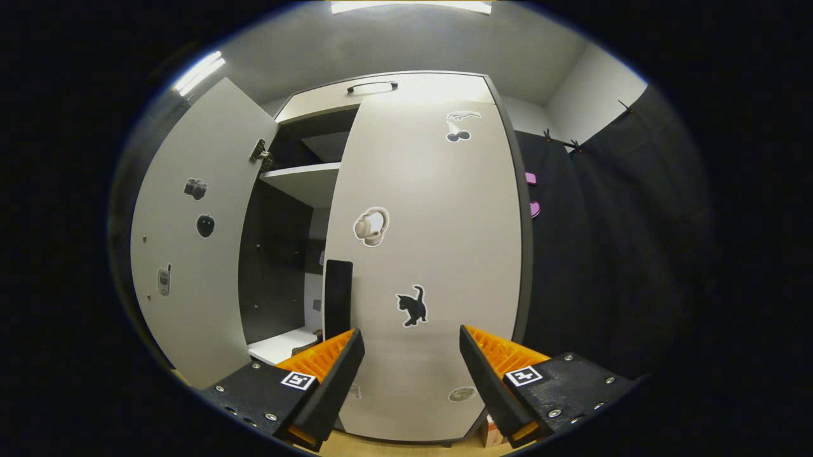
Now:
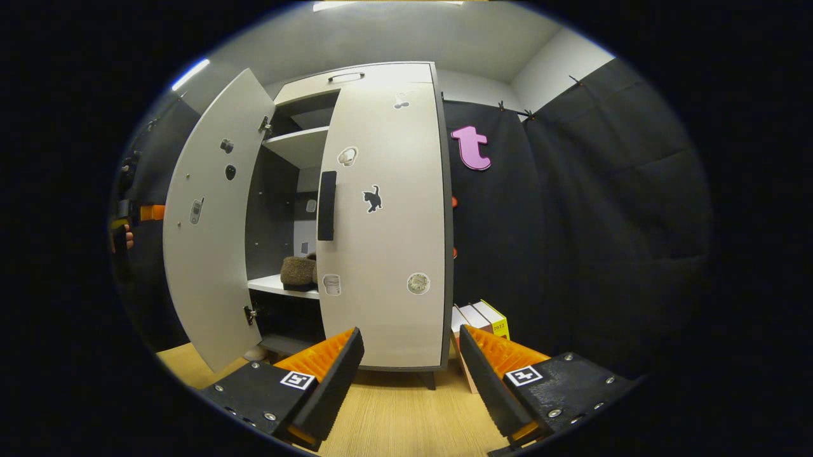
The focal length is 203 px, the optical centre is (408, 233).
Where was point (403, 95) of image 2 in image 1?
[457, 117]
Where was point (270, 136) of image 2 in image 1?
[269, 168]
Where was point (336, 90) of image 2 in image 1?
[359, 105]
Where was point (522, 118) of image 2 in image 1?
[569, 150]
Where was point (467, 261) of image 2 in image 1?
hidden
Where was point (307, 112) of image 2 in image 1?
[321, 135]
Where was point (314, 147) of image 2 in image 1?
[328, 187]
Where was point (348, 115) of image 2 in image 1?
[375, 142]
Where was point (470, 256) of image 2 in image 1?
hidden
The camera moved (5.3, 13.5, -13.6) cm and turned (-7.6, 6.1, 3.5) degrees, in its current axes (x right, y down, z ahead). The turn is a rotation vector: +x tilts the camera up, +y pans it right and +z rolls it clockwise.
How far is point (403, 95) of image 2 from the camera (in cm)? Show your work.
In image 1: (457, 117)
Lens distortion: too large to triangulate
Estimated depth: about 39.0 cm
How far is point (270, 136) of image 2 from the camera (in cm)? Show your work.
In image 1: (269, 168)
Lens distortion: too large to triangulate
Estimated depth: about 42.7 cm
